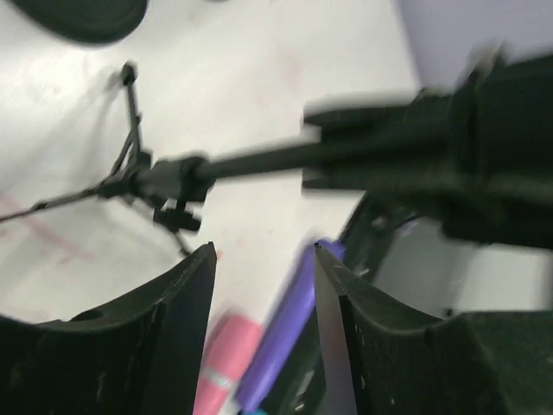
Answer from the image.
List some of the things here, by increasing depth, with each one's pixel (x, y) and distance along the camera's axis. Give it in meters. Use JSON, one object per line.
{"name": "pink marker", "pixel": [229, 355], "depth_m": 0.346}
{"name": "purple marker", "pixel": [279, 339], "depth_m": 0.412}

